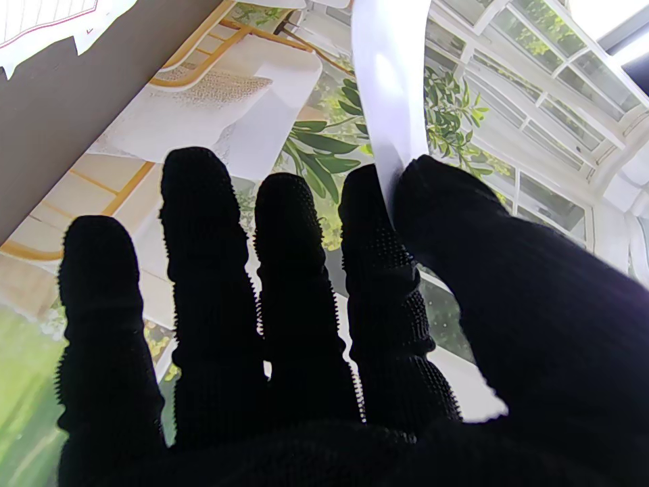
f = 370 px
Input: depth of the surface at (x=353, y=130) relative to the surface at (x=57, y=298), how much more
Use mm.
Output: approx. 269mm
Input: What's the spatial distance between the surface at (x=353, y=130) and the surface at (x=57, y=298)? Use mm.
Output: approx. 496mm
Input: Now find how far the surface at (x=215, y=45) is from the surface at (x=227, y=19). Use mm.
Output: approx. 71mm
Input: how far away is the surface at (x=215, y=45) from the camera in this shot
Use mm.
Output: approx. 583mm
